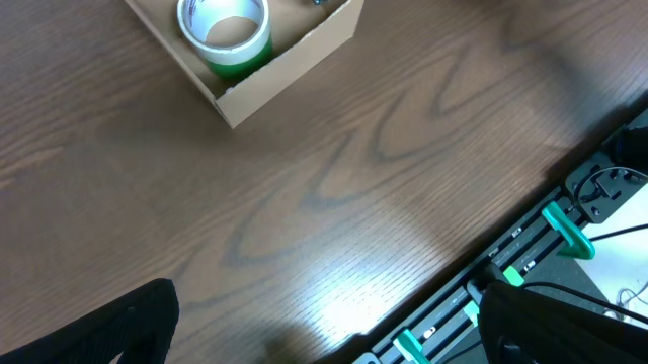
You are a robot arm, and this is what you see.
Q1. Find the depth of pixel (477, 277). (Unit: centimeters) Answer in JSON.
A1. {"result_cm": 36.9}

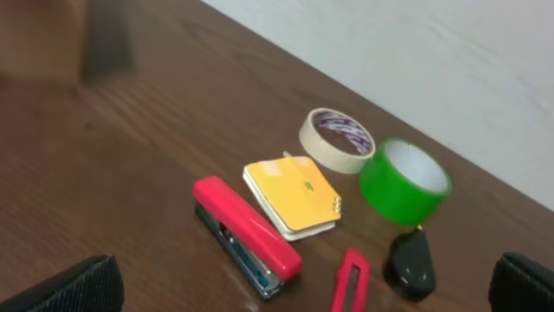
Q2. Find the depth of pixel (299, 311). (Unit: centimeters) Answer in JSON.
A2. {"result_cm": 28.4}

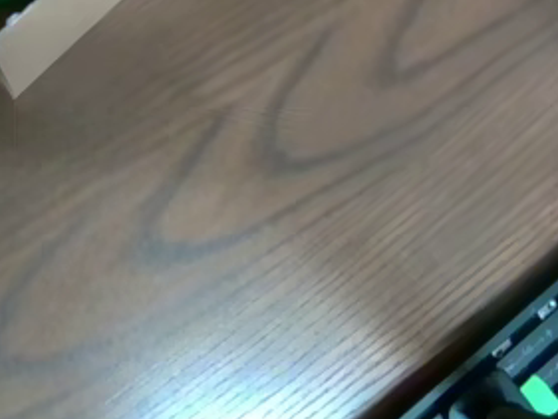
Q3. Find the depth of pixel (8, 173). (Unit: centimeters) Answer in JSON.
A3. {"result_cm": 36.4}

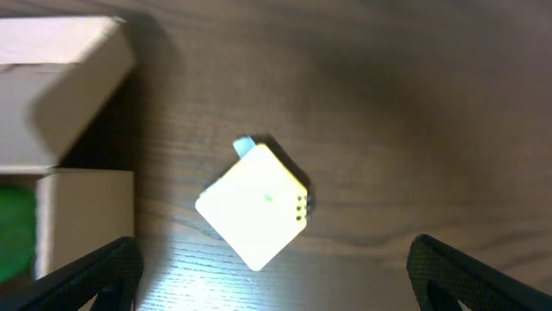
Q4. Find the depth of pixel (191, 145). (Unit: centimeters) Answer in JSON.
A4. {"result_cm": 26.2}

